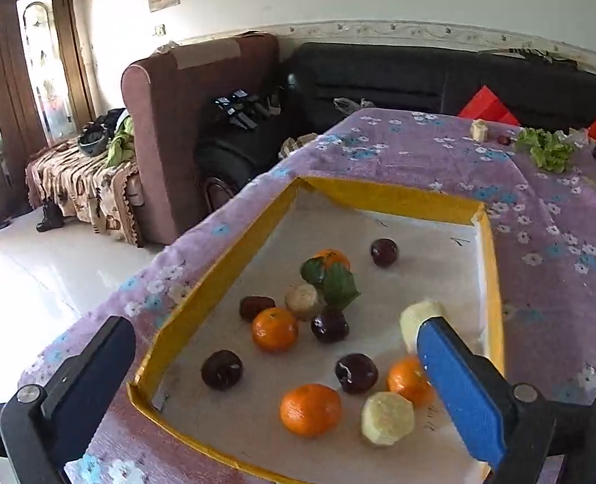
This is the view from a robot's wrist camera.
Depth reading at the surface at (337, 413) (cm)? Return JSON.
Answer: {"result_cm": 19.1}
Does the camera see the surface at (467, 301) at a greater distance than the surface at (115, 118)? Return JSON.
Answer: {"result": false}
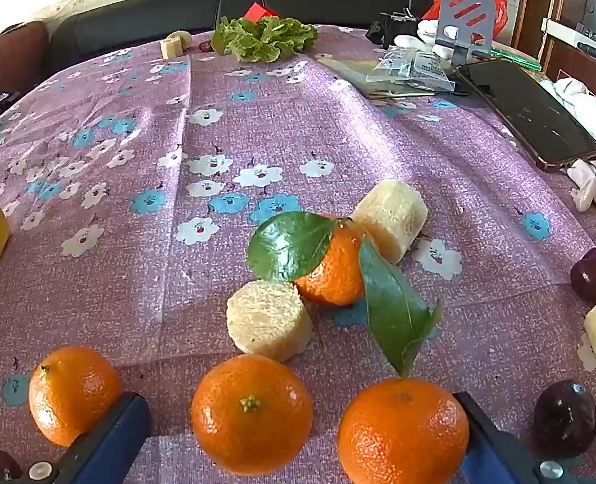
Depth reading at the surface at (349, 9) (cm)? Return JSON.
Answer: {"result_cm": 112.5}
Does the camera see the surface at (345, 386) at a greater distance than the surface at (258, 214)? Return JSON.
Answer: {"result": false}
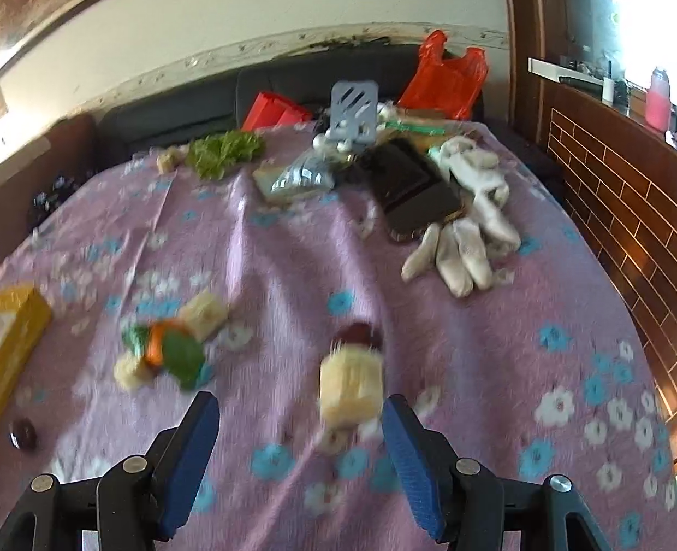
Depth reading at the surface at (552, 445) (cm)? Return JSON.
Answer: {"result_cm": 14.4}
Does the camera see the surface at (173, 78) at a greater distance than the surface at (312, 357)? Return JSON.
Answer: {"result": true}
